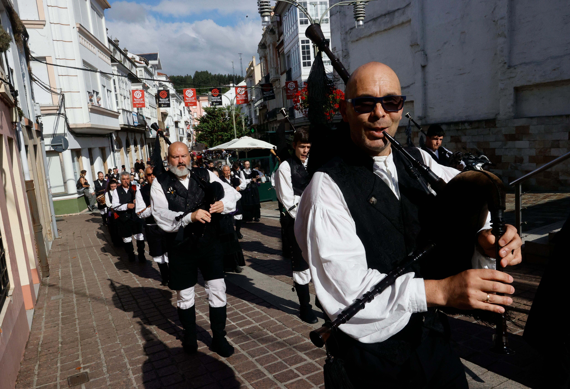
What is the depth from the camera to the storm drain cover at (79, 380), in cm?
416.4
